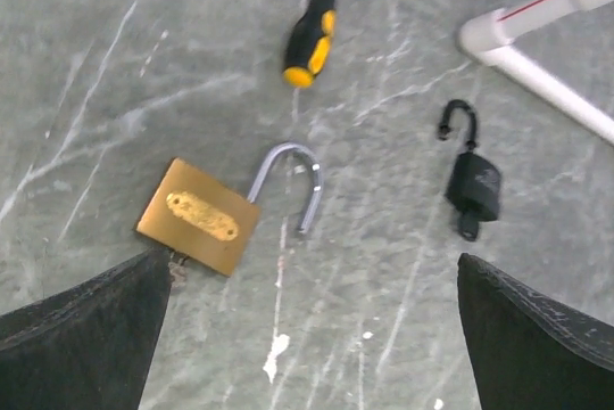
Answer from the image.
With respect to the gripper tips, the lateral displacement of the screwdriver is 0.5 inches left.
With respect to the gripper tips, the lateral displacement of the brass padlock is 3.0 inches left.
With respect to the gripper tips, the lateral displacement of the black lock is 5.1 inches right.
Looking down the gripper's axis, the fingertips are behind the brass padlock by 4.0 inches.
